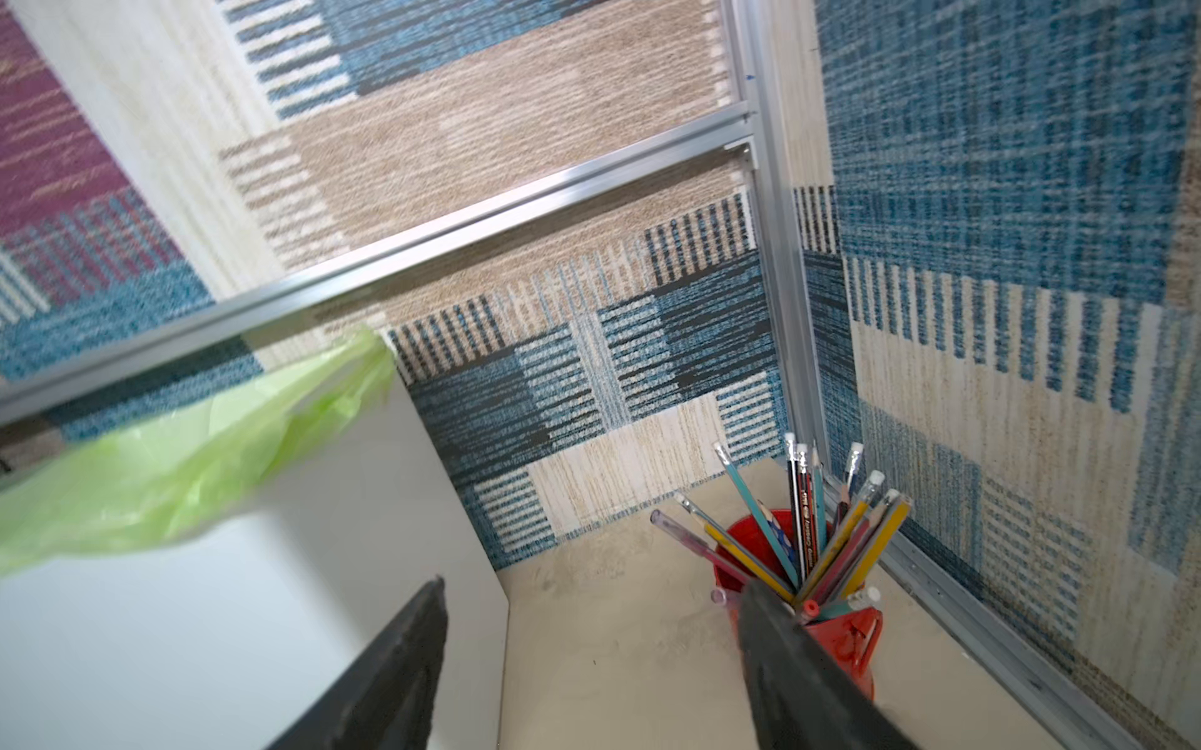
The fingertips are 29 centimetres off the table.
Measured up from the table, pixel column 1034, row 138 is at 31 centimetres.
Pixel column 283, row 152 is 47 centimetres above the table.
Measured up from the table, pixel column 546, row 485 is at 6 centimetres.
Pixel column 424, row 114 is 46 centimetres above the table.
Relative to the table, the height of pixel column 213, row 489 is 31 centimetres.
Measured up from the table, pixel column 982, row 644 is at 0 centimetres.
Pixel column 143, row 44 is 56 centimetres above the table.
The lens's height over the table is 37 centimetres.
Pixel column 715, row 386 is 10 centimetres above the table.
